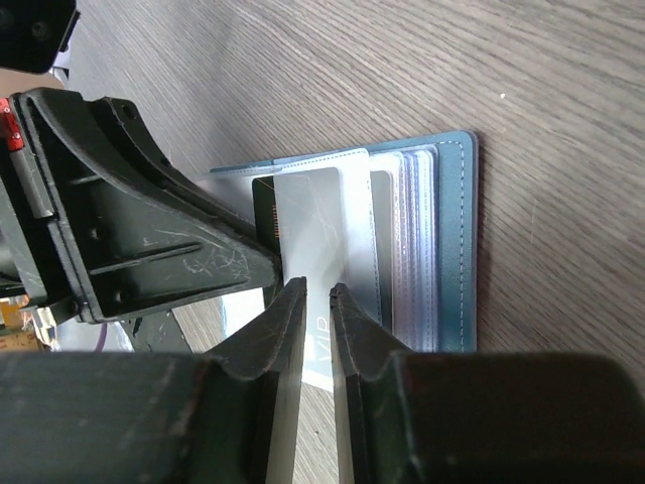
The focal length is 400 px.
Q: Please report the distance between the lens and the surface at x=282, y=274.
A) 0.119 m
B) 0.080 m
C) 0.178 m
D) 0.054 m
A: C)
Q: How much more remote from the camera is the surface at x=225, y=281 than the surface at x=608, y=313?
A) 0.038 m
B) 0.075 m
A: B)
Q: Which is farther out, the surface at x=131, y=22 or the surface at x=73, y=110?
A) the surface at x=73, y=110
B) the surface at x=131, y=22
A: B)
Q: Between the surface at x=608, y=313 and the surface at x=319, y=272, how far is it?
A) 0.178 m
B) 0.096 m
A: B)
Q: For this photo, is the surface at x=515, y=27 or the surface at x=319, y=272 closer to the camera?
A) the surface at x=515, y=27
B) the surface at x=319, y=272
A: A)
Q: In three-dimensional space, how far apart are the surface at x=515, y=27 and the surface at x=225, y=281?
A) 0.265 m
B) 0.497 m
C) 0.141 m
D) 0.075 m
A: C)
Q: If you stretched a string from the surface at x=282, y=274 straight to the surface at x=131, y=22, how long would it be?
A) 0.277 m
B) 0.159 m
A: A)
